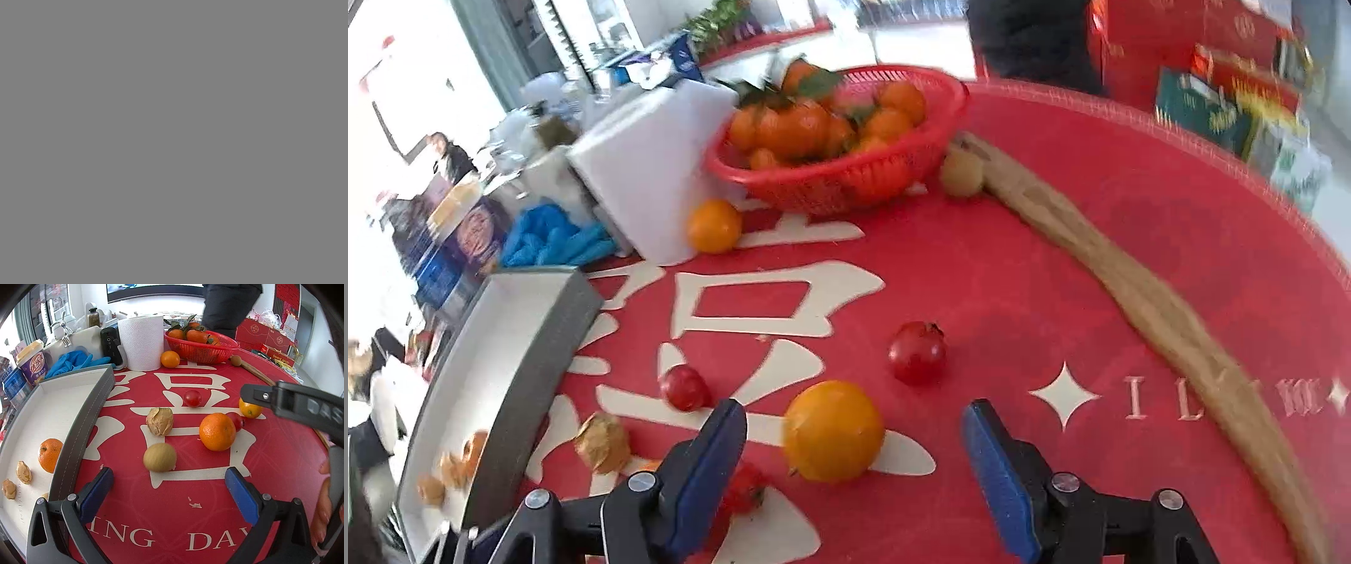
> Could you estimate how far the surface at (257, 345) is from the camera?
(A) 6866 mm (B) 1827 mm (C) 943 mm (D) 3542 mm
C
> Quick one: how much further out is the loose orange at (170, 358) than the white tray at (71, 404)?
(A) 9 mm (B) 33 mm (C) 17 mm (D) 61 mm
B
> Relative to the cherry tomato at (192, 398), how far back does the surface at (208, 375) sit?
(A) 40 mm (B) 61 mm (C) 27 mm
B
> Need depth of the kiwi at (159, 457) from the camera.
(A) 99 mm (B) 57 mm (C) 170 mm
A
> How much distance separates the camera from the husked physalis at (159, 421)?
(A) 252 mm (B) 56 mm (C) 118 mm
C
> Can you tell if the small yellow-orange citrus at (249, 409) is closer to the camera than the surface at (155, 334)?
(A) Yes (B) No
A
